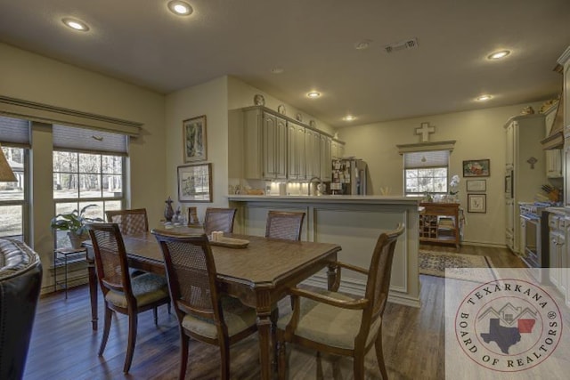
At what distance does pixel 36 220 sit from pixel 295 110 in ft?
13.8

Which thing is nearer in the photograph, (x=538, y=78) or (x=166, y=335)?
(x=166, y=335)

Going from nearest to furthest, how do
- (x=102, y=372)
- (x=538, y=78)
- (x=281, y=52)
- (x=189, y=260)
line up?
(x=189, y=260) < (x=102, y=372) < (x=281, y=52) < (x=538, y=78)

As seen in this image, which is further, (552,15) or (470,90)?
(470,90)

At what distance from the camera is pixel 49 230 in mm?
3268

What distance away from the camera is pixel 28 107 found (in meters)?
2.98

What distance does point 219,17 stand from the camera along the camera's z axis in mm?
2486

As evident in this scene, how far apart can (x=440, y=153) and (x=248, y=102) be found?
444 cm

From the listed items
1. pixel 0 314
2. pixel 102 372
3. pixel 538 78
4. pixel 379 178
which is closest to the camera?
pixel 0 314

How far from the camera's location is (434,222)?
216 inches

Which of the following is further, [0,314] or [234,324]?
[234,324]

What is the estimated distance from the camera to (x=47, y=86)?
3.15 m

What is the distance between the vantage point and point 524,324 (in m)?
2.44

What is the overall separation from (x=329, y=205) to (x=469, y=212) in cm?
414

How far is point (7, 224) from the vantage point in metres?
3.03

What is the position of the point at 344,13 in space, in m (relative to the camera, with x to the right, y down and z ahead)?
(0.53, -1.58, 2.45)

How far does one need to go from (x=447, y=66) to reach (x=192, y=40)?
3.12 metres

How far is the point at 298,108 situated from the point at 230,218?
320cm

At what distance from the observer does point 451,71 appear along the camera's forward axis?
3.67 metres

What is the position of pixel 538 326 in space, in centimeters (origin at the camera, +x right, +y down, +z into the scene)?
(223, 120, 241)

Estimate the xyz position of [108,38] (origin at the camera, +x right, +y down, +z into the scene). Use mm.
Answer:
(-1794, -1536, 2777)

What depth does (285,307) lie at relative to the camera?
2.74 m

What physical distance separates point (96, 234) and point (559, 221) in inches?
165
